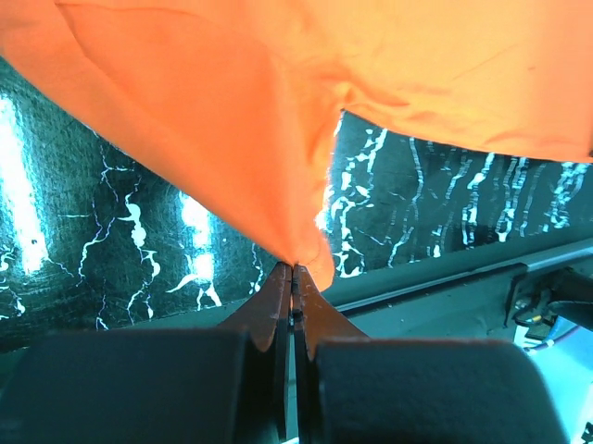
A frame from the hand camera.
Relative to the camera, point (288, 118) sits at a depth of 23.5 cm.
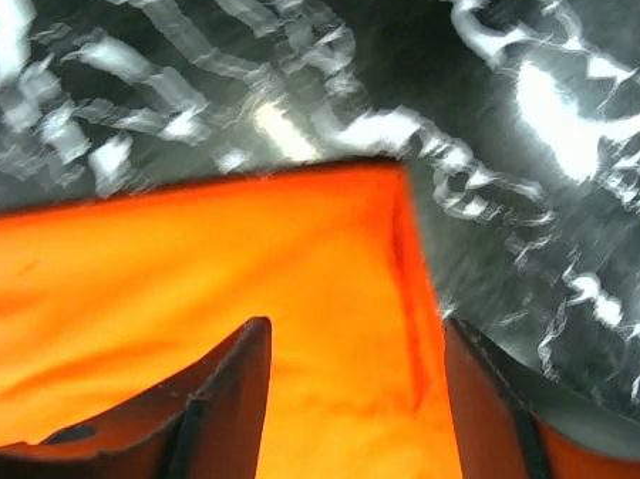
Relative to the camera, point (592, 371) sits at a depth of 22.7 cm.
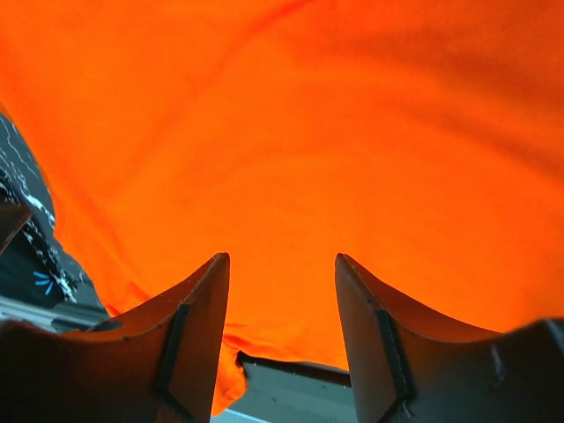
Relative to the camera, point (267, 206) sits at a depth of 26.6 cm.
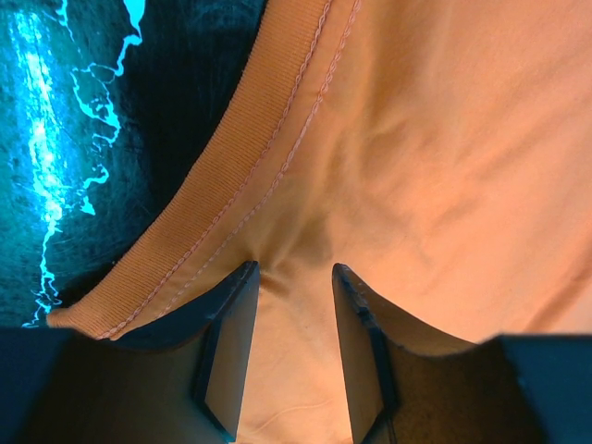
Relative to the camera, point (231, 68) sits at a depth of 10.7 cm.
